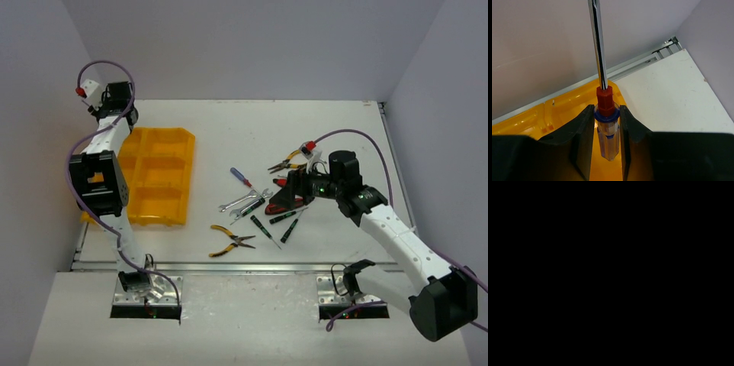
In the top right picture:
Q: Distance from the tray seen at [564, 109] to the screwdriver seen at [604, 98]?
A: 7.5 inches
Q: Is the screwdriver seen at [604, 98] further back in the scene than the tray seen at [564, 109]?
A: No
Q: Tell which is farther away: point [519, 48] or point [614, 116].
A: Point [519, 48]
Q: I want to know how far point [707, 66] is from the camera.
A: 13.5 inches
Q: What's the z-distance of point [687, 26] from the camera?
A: 13.5 inches
